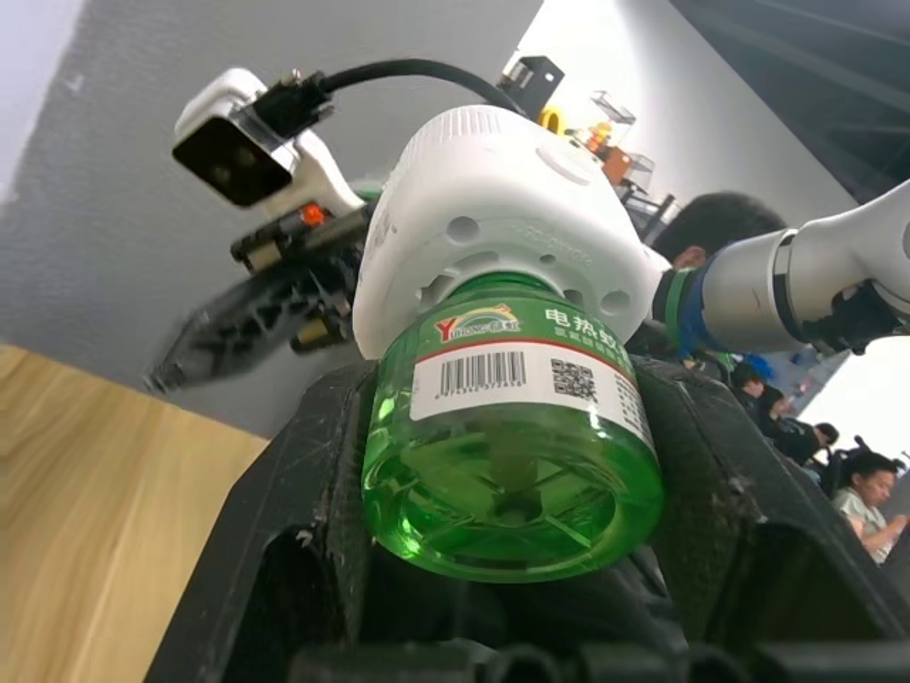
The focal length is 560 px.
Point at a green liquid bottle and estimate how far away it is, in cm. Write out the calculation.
Position in the image: (509, 463)
Edge pixels: (365, 452), (640, 407)
Apparent size = √((640 - 365)² + (452 - 407)²) = 279 px
Physical size ≈ 3.6 cm
Distance from the camera = focal length · physical size / apparent size = 560 · 3.6 / 279 = 7.2 cm
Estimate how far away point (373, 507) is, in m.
0.073
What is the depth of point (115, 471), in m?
0.374
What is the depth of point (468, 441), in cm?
6.6
